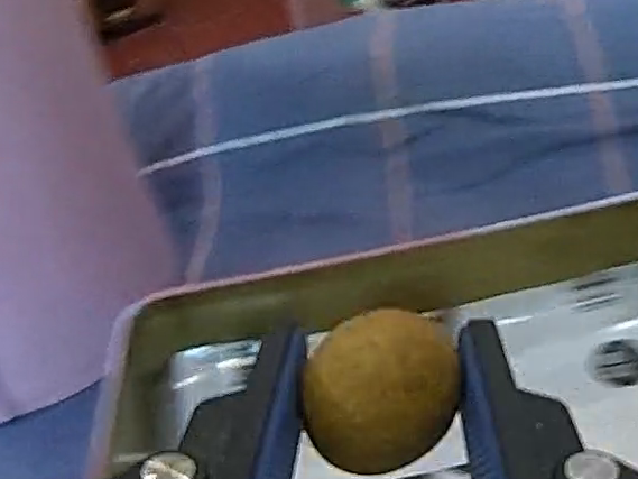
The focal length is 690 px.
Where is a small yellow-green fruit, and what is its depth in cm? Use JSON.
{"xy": [384, 380], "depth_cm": 10.3}
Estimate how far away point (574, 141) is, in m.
0.276
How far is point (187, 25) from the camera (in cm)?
298.8
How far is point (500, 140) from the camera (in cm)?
28.2
